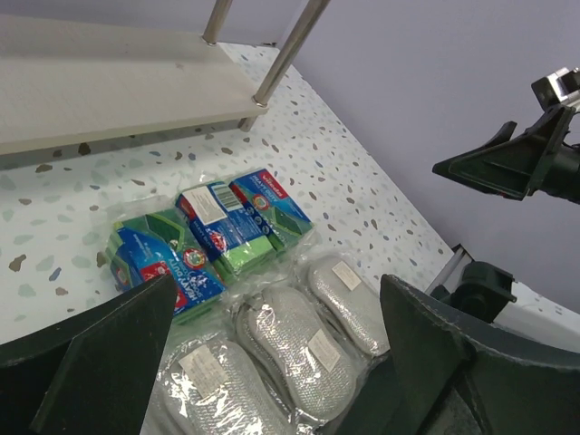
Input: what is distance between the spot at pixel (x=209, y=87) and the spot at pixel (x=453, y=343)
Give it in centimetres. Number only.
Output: 57.3
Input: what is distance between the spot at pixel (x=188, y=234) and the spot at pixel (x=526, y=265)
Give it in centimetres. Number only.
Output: 74.4
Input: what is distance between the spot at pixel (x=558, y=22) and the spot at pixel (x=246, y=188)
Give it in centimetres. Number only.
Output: 63.8
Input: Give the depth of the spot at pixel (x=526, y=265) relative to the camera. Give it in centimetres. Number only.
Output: 77.6
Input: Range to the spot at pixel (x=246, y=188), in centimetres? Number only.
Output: 47.9
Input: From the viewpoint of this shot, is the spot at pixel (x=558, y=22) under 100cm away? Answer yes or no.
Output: yes
